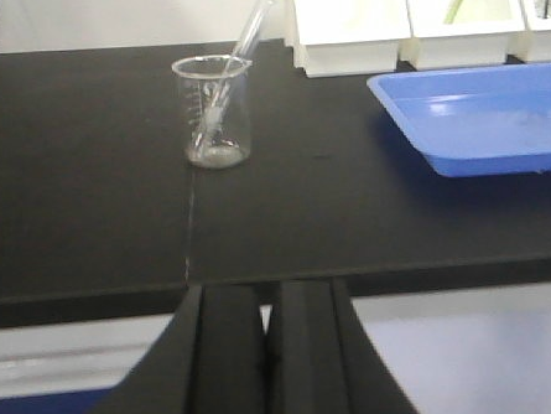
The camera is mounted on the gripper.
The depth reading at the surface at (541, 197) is 529 mm.
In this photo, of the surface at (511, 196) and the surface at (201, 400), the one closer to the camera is the surface at (201, 400).
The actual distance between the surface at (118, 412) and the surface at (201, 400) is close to 12 mm.
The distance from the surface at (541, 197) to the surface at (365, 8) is 558 mm.
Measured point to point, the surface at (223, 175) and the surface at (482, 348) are 593 mm apart.
